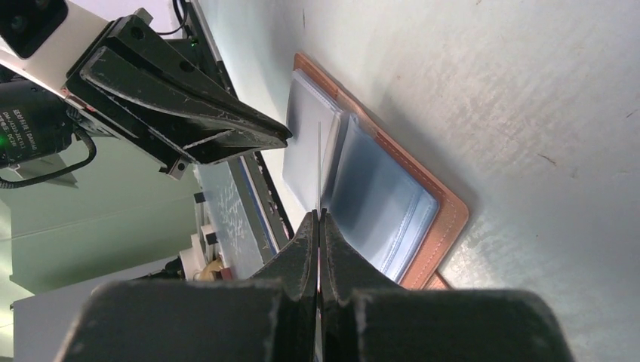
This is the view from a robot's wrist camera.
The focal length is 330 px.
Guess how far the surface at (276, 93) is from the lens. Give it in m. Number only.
0.273
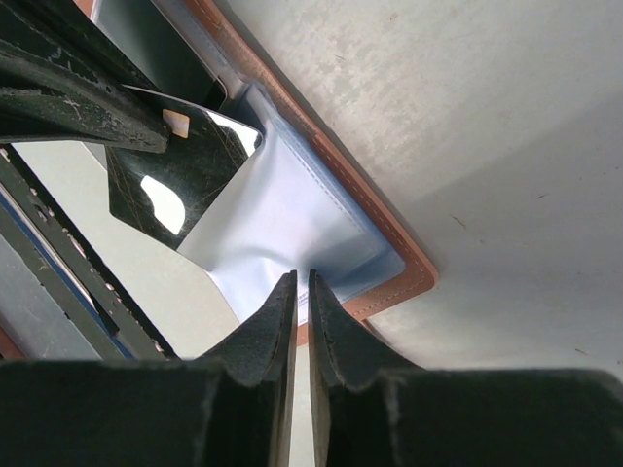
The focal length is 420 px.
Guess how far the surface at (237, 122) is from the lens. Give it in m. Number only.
0.128
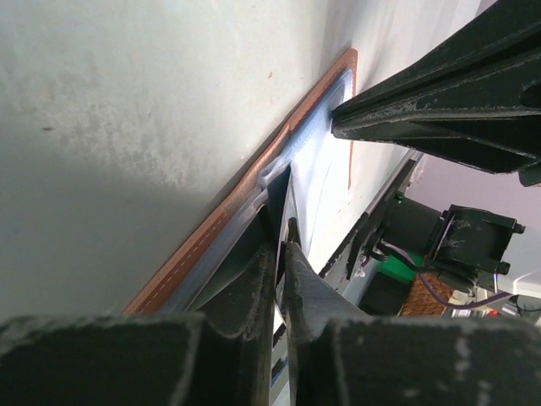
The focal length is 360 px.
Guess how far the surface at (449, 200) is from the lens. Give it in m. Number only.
0.736
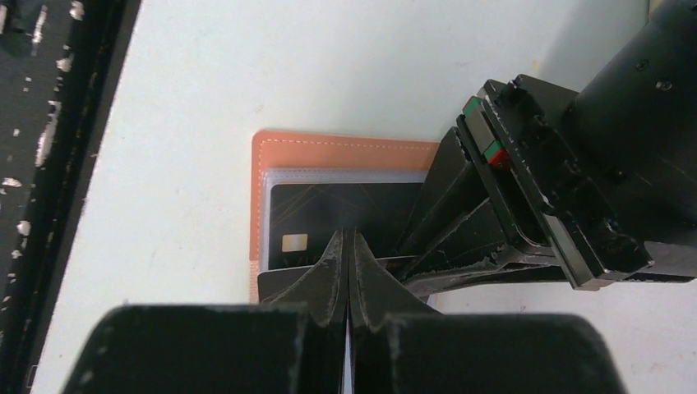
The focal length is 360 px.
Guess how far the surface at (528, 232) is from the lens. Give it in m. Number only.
0.100
